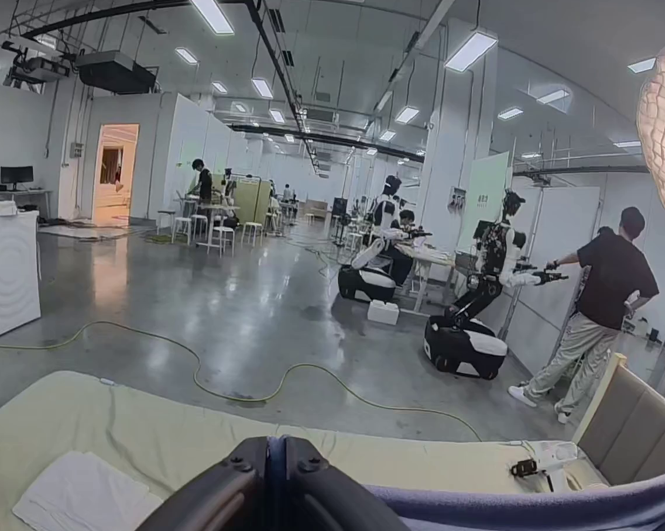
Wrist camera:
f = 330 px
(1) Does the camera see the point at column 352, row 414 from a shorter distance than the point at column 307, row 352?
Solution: yes
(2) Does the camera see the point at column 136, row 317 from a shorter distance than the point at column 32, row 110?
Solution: yes
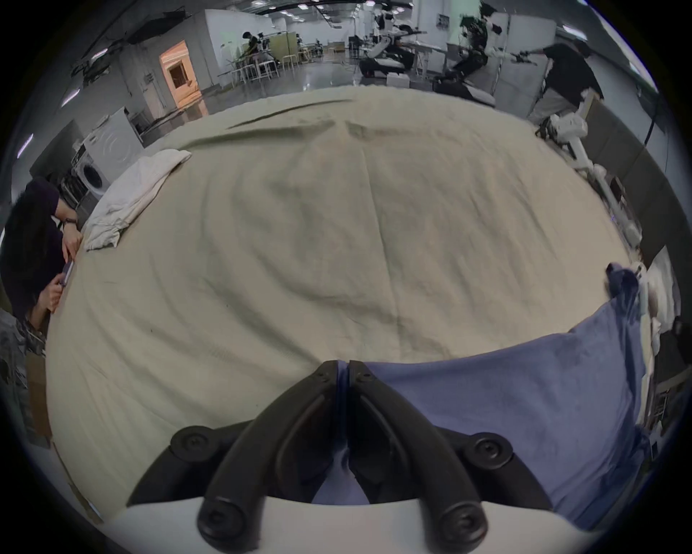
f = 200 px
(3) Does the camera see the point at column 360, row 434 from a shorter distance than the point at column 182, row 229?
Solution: yes
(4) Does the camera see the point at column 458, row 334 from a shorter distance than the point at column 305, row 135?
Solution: yes
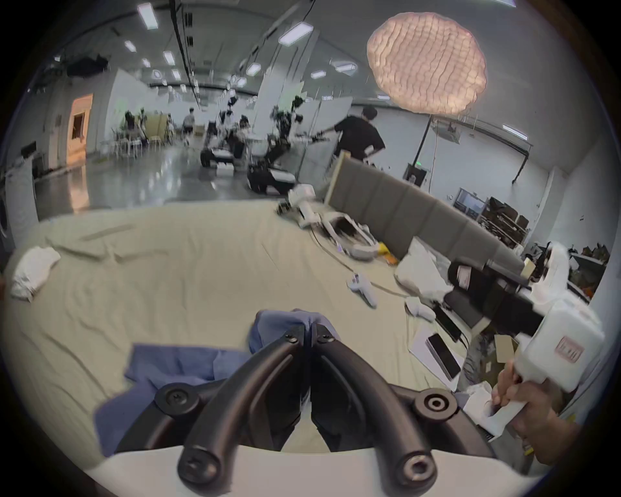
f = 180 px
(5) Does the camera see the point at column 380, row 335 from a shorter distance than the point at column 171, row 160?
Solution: yes
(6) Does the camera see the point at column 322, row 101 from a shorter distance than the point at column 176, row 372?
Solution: no
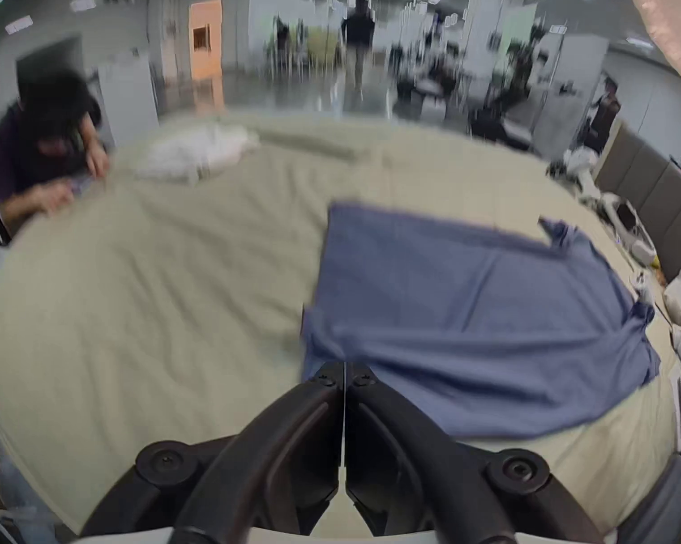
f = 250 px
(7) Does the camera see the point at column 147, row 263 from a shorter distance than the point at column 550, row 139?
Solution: yes
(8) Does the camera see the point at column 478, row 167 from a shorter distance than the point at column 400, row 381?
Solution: no
